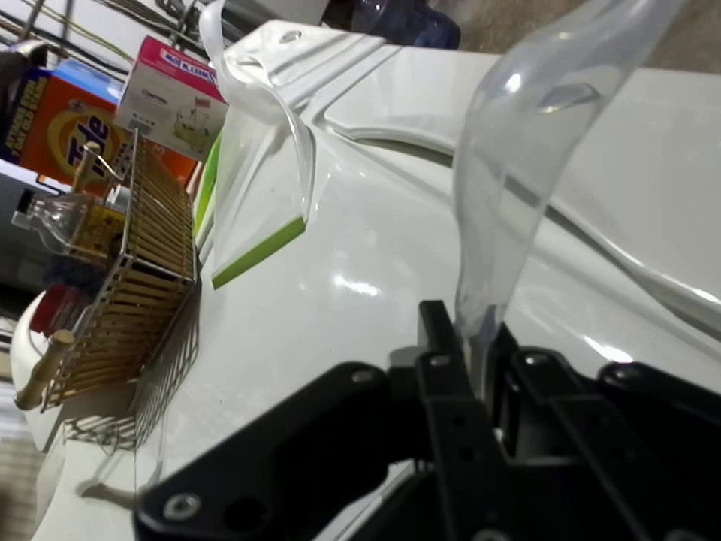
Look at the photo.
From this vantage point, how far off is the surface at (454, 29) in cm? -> That's 214.2 centimetres.
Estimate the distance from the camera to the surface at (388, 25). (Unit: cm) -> Around 211.4 centimetres.
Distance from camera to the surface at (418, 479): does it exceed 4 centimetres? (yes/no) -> Yes
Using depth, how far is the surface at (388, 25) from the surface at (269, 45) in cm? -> They're about 126.9 centimetres apart.
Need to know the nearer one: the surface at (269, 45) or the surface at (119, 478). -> Going with the surface at (119, 478).
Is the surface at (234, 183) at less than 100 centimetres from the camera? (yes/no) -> Yes
